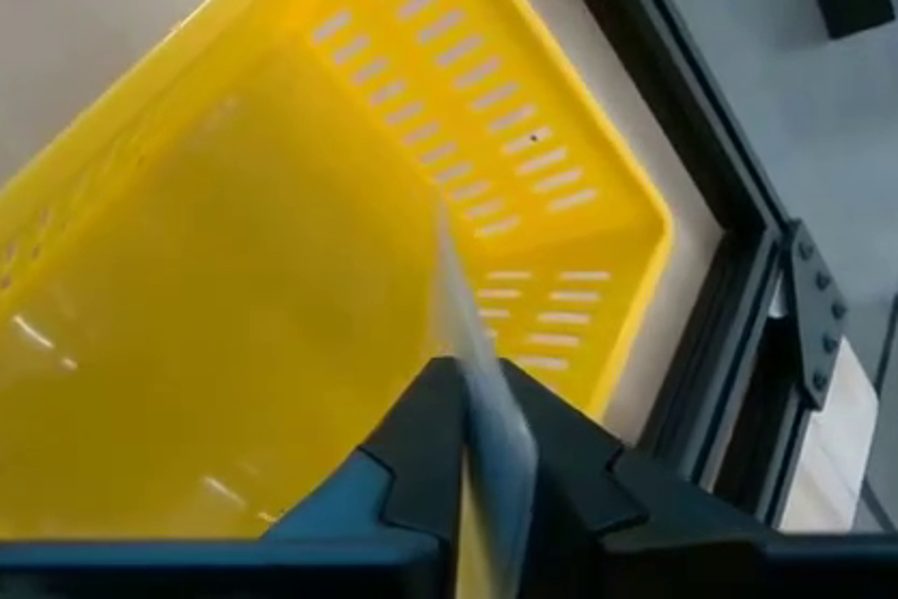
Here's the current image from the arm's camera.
**Question:** teleop check: sideways distance from claw to the yellow tray near (188, 302)?
a: right 6 cm
b: left 6 cm
**Answer:** b

**Question:** What direction, left or right, puts the gripper in line with the black frame rail near (713, 326)?
a: left
b: right
**Answer:** b

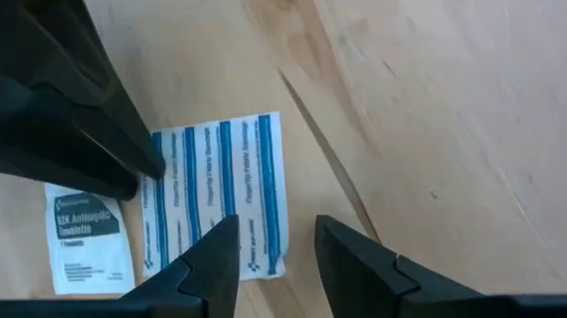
**Question:** teleop check: sideways distance from claw to the packet near (87, 238)?
a: right 9 cm
b: left 9 cm
**Answer:** b

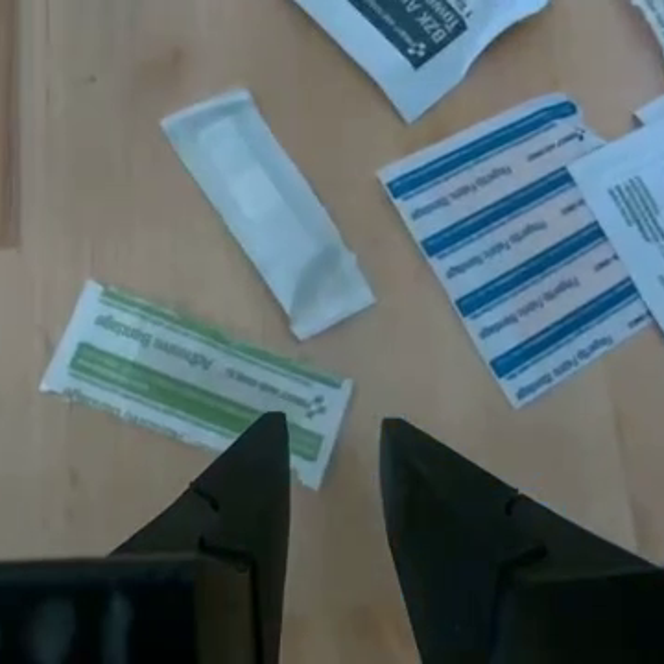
**Question:** teleop check: sideways distance from claw to the blue-striped packet?
a: right 5 cm
b: left 5 cm
**Answer:** a

